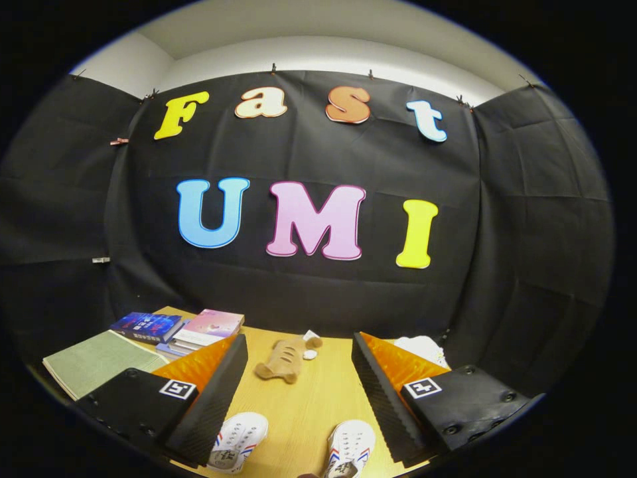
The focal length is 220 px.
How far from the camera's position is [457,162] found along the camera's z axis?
0.833m

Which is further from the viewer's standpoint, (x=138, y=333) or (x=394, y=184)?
(x=394, y=184)

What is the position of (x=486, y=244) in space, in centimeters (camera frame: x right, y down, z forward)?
(79.0, 1.9, 79.6)

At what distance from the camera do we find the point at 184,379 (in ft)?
0.221

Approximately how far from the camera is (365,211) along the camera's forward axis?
2.673ft

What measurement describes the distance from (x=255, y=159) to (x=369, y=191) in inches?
18.68

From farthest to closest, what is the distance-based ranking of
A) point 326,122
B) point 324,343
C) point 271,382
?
point 326,122
point 324,343
point 271,382

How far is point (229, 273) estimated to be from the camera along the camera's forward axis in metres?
0.812

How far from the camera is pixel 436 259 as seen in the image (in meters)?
0.832

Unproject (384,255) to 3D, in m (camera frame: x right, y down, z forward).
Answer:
(0.259, 0.071, 0.822)

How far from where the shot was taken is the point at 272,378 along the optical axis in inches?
18.64

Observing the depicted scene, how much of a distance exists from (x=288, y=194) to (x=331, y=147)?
0.925ft

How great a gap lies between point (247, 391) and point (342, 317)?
1.658 feet

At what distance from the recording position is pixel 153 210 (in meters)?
0.792

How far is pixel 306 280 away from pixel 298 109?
829 millimetres

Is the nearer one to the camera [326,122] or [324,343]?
[324,343]

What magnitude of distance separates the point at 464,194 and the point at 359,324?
2.695 ft

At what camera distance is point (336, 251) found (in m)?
0.811

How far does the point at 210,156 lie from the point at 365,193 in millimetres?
673

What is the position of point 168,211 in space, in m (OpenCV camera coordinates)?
(-0.663, -0.149, 0.796)

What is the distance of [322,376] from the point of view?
1.624 feet

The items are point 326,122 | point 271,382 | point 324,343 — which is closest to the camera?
point 271,382
